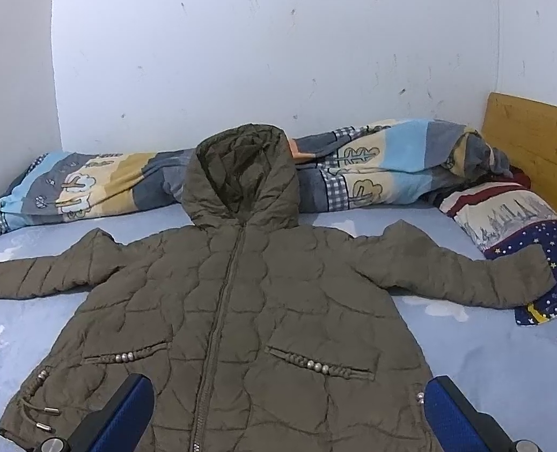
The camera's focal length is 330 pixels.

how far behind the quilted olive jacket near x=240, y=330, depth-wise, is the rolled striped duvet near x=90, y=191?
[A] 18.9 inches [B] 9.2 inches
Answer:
[A] 18.9 inches
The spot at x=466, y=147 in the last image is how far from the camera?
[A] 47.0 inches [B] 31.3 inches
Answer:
[B] 31.3 inches
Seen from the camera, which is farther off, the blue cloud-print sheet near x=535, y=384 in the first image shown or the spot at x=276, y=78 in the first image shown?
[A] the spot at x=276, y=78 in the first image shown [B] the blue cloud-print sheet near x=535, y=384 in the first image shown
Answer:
[A] the spot at x=276, y=78 in the first image shown
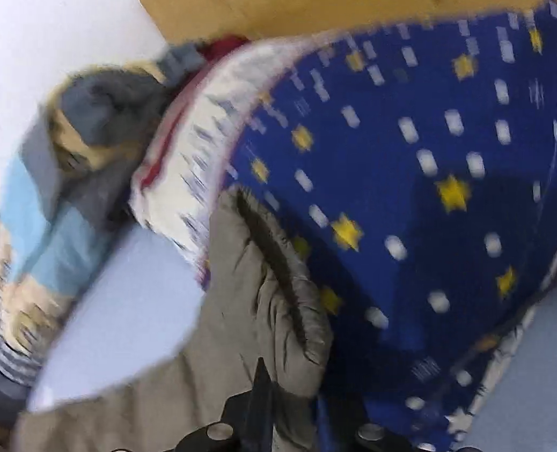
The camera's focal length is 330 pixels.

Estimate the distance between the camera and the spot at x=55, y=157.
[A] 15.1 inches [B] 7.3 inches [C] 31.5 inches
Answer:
[A] 15.1 inches
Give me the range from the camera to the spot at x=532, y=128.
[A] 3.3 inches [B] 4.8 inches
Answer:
[B] 4.8 inches
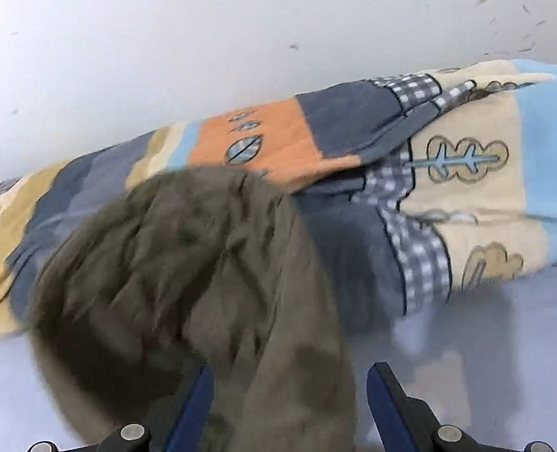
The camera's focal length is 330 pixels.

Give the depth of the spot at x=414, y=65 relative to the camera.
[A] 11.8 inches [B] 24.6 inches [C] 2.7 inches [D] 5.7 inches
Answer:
[B] 24.6 inches
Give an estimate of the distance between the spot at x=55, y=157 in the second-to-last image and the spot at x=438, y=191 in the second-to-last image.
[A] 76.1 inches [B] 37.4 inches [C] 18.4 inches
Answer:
[C] 18.4 inches
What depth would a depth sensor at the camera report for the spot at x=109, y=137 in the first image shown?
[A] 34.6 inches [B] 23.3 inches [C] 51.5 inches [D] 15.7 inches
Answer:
[C] 51.5 inches
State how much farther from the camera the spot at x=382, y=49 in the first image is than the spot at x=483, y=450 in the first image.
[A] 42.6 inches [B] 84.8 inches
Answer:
[A] 42.6 inches
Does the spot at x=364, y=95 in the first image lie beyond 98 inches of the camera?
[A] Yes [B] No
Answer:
[B] No
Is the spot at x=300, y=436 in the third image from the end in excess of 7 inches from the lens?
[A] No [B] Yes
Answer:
[B] Yes
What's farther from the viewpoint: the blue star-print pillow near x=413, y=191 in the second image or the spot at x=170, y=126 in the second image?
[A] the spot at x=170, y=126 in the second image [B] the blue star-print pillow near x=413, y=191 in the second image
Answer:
[A] the spot at x=170, y=126 in the second image
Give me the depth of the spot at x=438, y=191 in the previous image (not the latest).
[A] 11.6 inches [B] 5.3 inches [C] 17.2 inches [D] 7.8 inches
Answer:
[B] 5.3 inches
